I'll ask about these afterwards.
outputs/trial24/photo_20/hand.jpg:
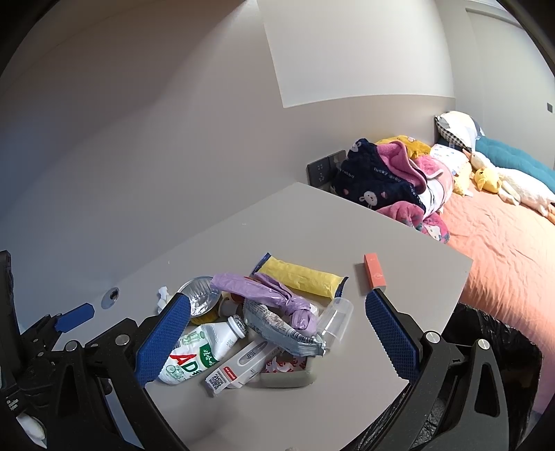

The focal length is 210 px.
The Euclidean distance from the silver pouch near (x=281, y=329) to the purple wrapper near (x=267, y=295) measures 52 millimetres.
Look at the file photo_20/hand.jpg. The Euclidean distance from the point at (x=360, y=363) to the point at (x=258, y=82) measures 563 millimetres.
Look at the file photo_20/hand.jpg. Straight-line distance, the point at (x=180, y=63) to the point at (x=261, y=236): 410 millimetres.
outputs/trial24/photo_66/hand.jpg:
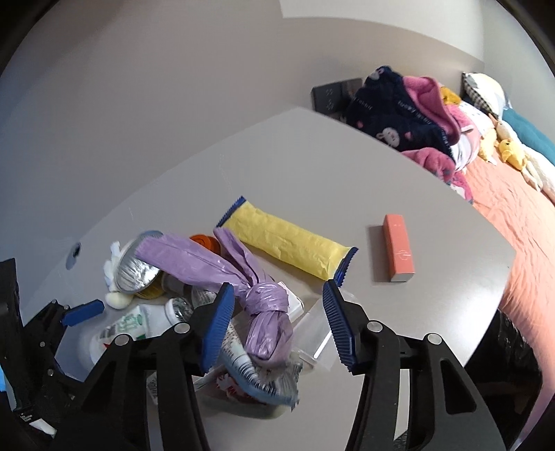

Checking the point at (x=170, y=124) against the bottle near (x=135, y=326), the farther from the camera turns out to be the point at (x=170, y=124).
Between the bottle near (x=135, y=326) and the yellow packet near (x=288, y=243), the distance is 171 millimetres.
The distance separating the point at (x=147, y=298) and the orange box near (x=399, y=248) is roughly 267 millimetres.
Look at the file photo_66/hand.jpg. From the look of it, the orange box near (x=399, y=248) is 170 millimetres from the camera.
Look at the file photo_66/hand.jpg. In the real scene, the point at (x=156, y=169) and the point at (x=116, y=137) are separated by 105 millimetres, point to point.
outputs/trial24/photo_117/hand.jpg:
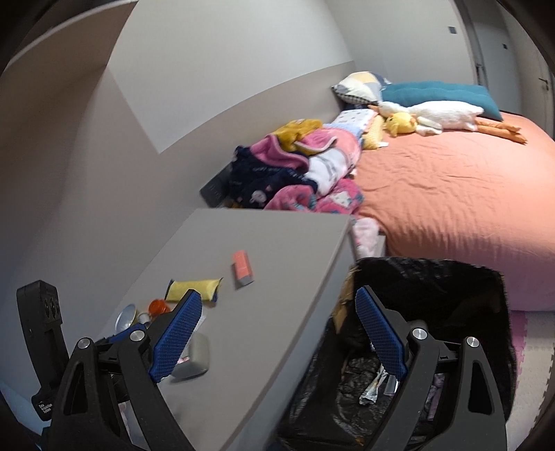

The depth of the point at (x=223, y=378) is 227 millimetres.
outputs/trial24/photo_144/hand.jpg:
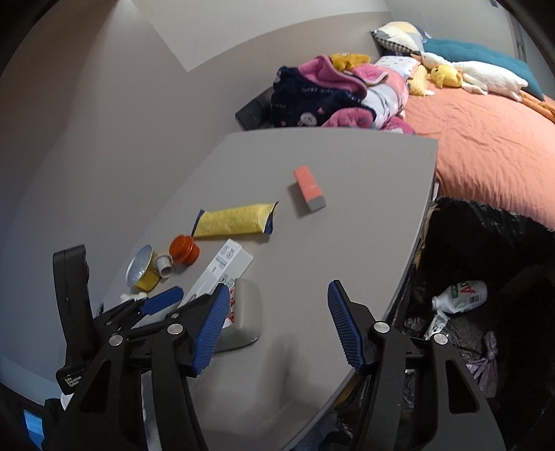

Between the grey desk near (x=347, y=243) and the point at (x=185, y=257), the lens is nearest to the grey desk near (x=347, y=243).
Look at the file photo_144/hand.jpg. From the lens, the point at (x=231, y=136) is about 510 millimetres away.
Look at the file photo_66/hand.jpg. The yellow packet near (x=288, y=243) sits 195 millimetres from the camera.
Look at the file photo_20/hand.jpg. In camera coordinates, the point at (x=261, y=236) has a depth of 437 millimetres.
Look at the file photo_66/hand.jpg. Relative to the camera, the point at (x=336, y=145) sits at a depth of 304 millimetres.
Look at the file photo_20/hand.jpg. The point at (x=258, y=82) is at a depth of 405 millimetres.
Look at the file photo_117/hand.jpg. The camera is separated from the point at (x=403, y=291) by 370 millimetres.
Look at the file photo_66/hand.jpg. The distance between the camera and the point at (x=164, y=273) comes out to 188 millimetres.
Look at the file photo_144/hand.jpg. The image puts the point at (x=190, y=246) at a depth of 276 millimetres.
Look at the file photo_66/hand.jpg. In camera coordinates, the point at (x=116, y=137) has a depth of 254 millimetres.
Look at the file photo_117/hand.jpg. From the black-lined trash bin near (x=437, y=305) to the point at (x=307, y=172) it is 539 millimetres.
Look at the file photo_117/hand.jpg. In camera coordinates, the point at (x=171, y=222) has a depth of 585 millimetres.
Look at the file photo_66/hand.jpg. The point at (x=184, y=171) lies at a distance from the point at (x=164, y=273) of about 218 millimetres.
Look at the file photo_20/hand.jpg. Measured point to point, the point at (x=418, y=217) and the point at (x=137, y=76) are 697 millimetres apart.
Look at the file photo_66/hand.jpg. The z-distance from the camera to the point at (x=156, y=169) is 341 millimetres.
